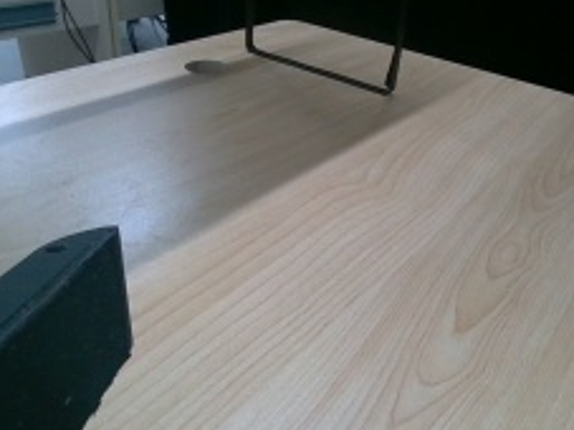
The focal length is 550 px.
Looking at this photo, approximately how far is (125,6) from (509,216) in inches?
65.89

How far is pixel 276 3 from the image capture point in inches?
62.17

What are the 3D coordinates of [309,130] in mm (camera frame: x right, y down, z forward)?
(24, -87, 564)

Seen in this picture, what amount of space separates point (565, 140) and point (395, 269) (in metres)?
0.329

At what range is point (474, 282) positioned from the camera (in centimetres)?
36.4

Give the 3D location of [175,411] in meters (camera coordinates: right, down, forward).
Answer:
(-0.053, 0.094, 0.268)

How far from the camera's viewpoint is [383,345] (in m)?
0.311

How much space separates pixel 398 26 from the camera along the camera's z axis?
0.659m

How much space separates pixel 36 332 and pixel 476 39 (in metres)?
1.335

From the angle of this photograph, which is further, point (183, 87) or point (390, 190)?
point (183, 87)

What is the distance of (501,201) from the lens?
0.461m

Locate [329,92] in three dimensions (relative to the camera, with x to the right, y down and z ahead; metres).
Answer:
(0.053, -0.149, 0.668)

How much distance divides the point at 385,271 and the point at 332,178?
0.132 metres

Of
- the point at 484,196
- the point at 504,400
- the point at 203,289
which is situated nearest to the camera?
the point at 504,400

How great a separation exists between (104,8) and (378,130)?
4.815 ft

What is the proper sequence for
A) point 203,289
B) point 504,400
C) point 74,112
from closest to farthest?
point 504,400
point 203,289
point 74,112

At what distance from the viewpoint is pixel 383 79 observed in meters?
0.714

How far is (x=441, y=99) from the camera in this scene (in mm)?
669

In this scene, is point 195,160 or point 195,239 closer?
point 195,239

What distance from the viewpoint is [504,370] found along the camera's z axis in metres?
0.298

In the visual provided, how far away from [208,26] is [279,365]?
1478 millimetres

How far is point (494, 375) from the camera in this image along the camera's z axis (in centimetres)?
29.4
